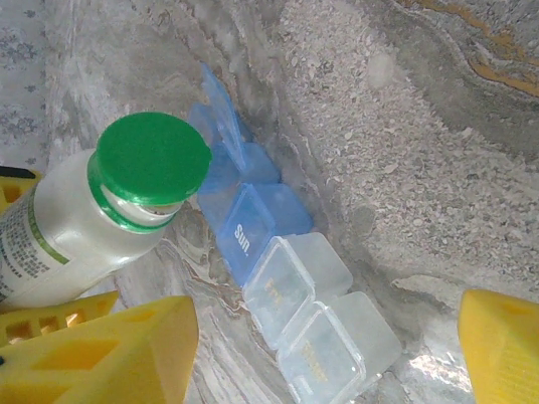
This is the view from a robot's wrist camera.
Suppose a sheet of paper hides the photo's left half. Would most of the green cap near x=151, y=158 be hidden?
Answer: Yes.
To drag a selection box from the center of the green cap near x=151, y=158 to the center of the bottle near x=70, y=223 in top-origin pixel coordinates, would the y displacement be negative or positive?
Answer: Positive.
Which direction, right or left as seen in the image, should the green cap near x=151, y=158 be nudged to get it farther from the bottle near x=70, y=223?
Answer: Right.
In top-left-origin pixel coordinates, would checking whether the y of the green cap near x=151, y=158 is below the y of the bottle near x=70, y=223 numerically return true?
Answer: Yes.
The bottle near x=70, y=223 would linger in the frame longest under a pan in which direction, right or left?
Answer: Left.
